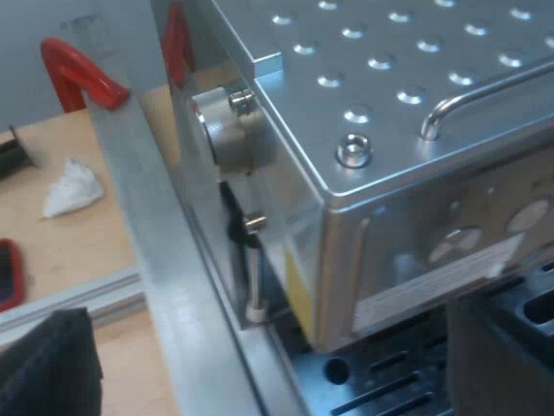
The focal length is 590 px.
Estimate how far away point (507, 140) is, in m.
0.167
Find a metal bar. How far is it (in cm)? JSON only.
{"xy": [539, 68], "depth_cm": 17.2}
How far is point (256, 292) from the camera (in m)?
0.387
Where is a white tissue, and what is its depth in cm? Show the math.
Pixel: (76, 189)
Opposite edges: (61, 213), (89, 169)
Size in the image = √((89 - 61)² + (213 - 169)²) = 52 px
Real size ≈ 5.1 cm
Depth = focal length × real size / size in the image = 590 × 5.1 / 52 = 57.9 cm
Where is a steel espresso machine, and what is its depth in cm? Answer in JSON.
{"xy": [365, 186], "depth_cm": 16.0}
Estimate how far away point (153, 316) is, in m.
0.446
